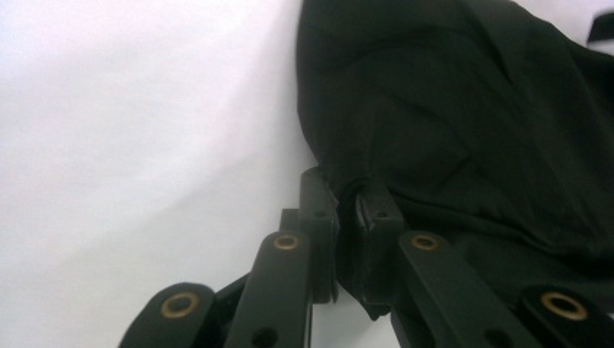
the point at (555, 222) depth estimate: 18.5 centimeters
distance from camera to the point at (299, 34): 16.4 centimeters
camera depth of the point at (157, 138): 12.1 centimeters
the point at (89, 305) camera depth: 9.4 centimeters
the point at (110, 321) vs the point at (160, 150) nearer: the point at (110, 321)
